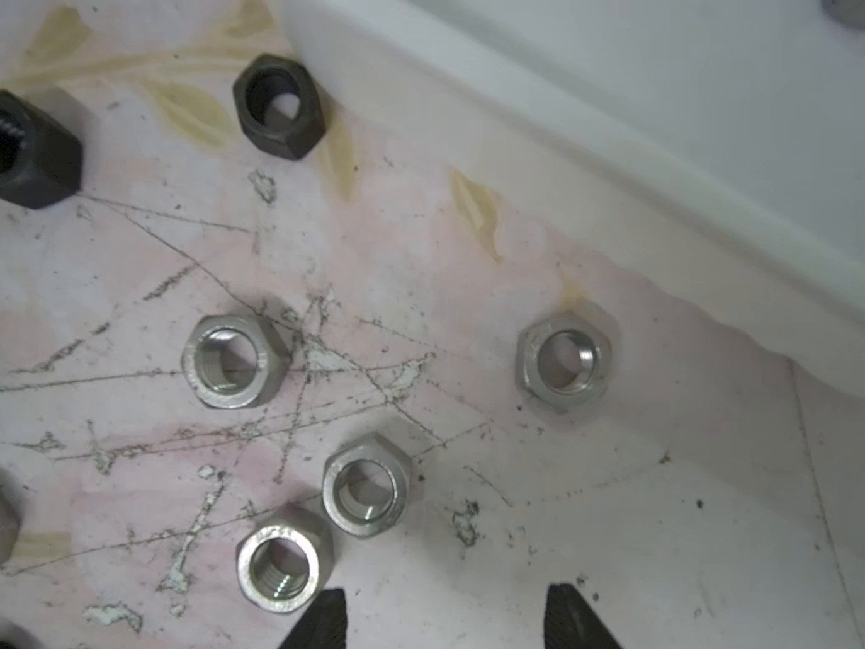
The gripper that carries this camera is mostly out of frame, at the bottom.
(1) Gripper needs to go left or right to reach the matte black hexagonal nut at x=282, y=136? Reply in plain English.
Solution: Looks like left.
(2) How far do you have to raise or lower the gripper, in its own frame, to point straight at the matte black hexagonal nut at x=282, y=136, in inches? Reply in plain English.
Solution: About 3.5 inches up.
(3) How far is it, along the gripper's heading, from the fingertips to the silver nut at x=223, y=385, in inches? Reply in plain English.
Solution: The silver nut at x=223, y=385 is 1.6 inches ahead.
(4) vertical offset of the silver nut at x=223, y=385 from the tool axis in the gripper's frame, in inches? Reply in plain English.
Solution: Go 1.2 inches up.
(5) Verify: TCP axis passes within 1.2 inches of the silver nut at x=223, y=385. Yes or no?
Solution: no
